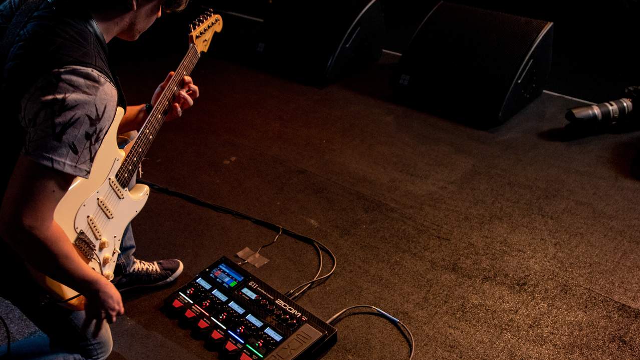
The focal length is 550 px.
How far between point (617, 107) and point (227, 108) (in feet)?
6.52

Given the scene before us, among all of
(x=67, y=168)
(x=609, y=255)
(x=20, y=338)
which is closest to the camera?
(x=67, y=168)

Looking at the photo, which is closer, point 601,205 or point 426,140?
point 601,205

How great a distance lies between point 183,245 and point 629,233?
1.70 metres

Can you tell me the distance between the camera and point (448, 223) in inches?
86.4

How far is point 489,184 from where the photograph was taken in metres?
2.44

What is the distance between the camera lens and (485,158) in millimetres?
2619

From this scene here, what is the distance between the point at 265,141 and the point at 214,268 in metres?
1.03

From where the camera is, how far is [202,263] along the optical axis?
1.96 m

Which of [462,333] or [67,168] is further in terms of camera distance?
[462,333]

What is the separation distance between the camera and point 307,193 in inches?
92.1

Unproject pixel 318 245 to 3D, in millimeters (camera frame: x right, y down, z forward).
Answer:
(-5, 246, 2043)

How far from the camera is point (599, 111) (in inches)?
107

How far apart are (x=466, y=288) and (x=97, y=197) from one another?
123 centimetres

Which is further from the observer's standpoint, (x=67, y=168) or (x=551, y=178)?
(x=551, y=178)

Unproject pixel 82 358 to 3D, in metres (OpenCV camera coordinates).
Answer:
(-0.66, 0.50, 1.50)

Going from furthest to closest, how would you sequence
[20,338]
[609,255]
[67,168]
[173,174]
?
[173,174] > [609,255] > [20,338] > [67,168]

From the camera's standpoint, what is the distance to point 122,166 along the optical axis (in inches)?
57.2

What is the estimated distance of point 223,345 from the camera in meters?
1.62

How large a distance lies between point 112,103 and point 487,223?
1.58 metres

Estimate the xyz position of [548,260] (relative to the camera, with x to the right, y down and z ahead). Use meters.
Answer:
(0.82, 0.29, 2.02)

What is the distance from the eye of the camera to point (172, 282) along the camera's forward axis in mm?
1875

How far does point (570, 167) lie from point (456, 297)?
1.08 metres
